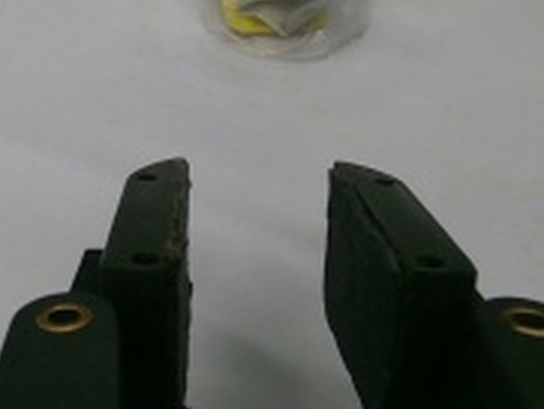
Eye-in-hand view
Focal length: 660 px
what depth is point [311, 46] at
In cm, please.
Maybe 17.9 cm.
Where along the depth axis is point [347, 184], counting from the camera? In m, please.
Roughly 0.094 m.
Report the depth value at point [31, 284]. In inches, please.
Point [31, 284] sits about 5.1 in away.
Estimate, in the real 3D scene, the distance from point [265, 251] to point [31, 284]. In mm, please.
The distance is about 49 mm.
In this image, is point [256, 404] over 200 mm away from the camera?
no
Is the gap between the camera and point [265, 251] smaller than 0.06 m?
no
